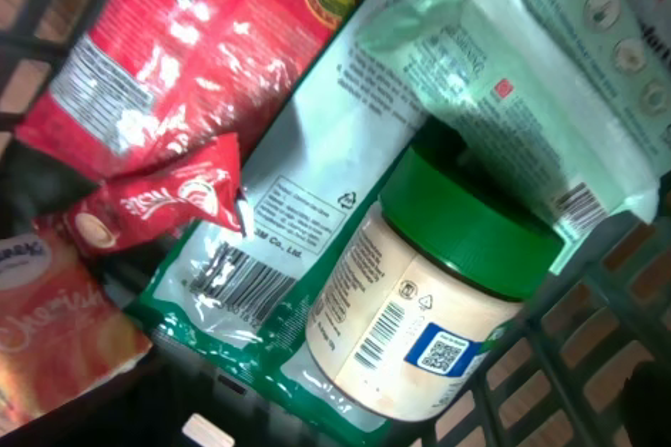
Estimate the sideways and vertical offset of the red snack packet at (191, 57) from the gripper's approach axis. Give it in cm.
The gripper should go 7.4 cm left and 5.3 cm up.
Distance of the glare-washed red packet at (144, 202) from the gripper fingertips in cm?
Around 12.5 cm, I'd say.
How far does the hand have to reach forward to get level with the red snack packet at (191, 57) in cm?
Roughly 10.5 cm ahead of the tips.
